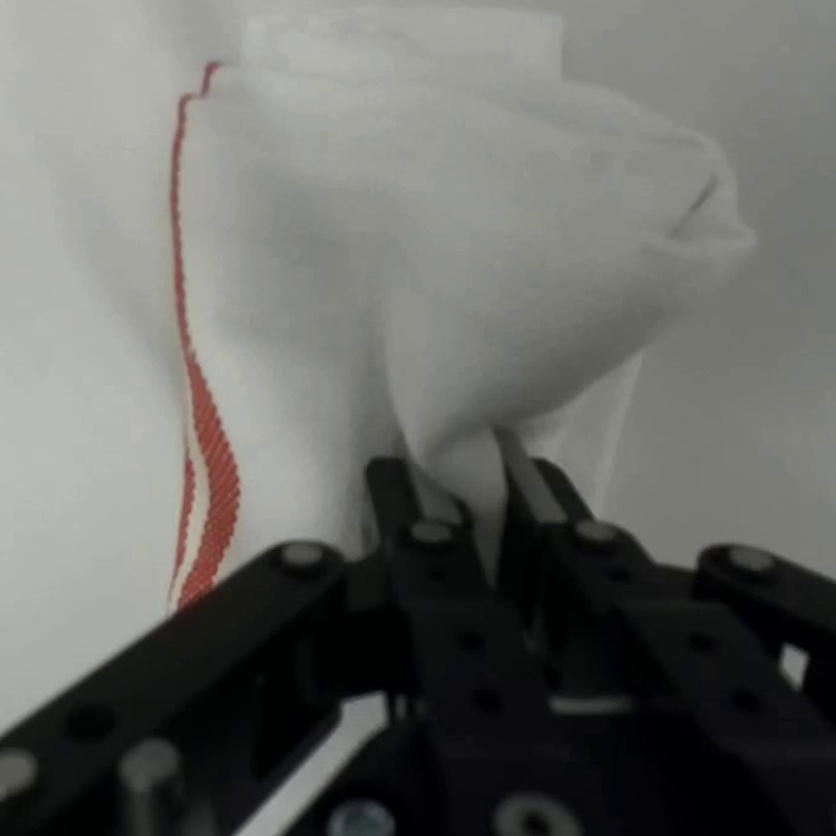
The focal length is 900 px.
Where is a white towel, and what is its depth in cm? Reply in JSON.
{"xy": [460, 225], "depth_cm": 14.8}
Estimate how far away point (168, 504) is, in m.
0.22
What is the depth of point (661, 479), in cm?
18.5
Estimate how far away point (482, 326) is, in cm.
14.6
